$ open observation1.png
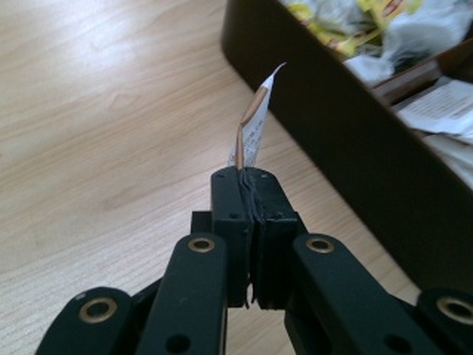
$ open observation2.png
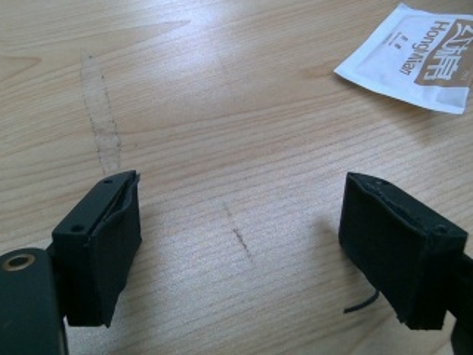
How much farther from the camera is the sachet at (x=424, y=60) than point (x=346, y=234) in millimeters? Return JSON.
{"estimate_mm": 41}
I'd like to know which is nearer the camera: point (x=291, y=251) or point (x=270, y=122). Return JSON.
{"estimate": "point (x=291, y=251)"}
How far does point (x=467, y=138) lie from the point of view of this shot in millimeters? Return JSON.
{"estimate_mm": 133}
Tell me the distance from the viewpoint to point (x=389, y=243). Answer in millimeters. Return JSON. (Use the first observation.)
{"estimate_mm": 174}
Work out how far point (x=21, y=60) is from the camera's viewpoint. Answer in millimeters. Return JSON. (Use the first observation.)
{"estimate_mm": 193}
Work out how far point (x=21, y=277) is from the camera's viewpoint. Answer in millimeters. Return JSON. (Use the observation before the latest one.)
{"estimate_mm": 137}
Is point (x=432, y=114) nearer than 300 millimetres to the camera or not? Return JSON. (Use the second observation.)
{"estimate": true}
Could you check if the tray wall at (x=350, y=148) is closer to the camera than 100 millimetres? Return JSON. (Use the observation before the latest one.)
{"estimate": false}
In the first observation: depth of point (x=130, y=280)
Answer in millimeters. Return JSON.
{"estimate_mm": 146}
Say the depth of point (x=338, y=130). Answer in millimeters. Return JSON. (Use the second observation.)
{"estimate_mm": 131}
